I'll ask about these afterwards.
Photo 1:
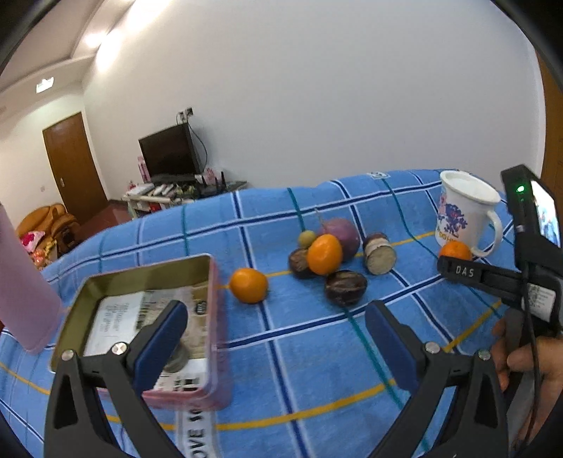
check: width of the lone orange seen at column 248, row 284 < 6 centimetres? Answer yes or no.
yes
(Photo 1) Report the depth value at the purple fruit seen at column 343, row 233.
23.0 centimetres
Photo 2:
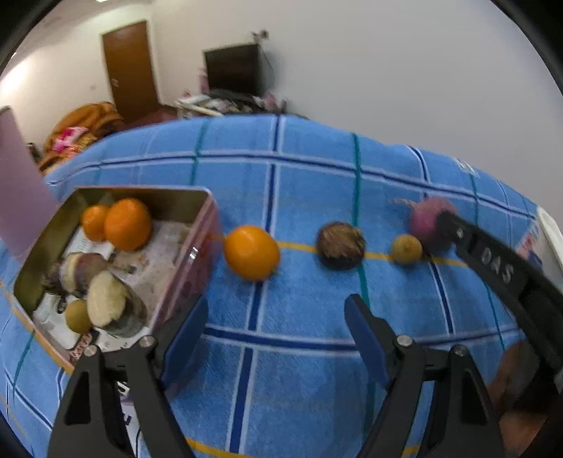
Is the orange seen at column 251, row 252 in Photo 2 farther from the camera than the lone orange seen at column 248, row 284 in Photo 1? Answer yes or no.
no
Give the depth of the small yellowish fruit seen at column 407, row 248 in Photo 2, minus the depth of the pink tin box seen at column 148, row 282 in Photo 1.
-8.2 centimetres
